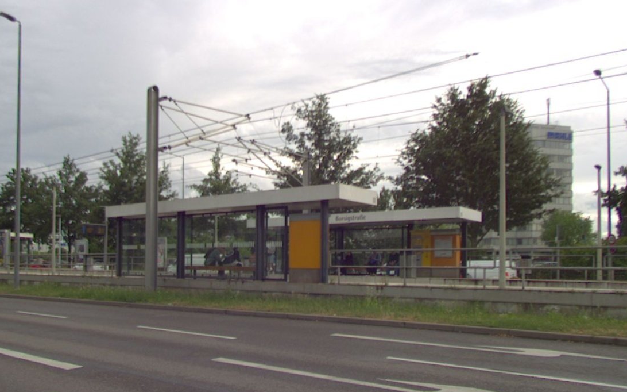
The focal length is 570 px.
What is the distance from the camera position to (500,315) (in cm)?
1234

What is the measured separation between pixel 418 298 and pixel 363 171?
32.5 m

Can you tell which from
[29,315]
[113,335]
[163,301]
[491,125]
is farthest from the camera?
[491,125]

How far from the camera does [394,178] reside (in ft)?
128

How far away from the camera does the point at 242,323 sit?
496 inches

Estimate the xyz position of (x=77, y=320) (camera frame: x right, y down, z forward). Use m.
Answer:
(-5.83, 2.96, 13.41)

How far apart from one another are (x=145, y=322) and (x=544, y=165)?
97.0 ft

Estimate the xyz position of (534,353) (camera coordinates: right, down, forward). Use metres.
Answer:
(3.23, 2.26, 8.69)

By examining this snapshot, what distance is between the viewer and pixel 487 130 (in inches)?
1452

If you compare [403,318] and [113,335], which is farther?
[403,318]

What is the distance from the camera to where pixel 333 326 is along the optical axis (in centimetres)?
1204

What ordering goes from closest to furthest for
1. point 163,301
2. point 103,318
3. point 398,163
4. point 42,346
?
point 42,346 → point 103,318 → point 163,301 → point 398,163

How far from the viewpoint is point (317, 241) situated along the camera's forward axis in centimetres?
1638

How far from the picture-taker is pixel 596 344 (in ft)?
31.5

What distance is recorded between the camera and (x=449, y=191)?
39971 millimetres

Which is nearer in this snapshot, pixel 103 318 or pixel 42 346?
pixel 42 346

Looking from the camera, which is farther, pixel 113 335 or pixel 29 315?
pixel 29 315

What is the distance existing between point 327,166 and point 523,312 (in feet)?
104

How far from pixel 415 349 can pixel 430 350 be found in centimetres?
22

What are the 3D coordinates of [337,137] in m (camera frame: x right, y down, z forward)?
(1.75, -4.25, 44.82)

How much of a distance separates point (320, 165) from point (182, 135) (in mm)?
22424

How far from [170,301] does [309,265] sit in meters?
4.29

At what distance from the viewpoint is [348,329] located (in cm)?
1145
